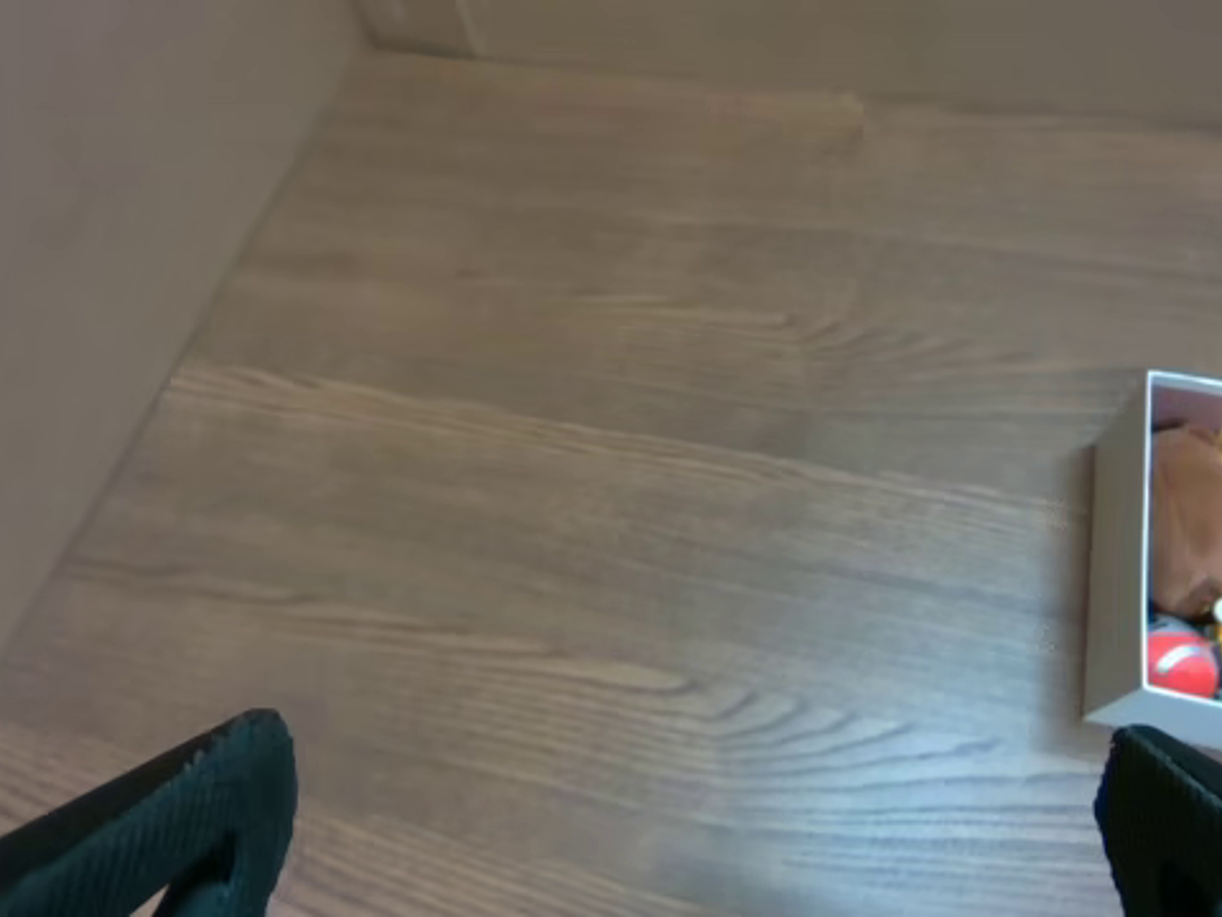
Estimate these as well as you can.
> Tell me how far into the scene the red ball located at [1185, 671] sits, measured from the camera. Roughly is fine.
44 cm
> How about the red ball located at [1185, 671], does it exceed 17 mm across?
Yep
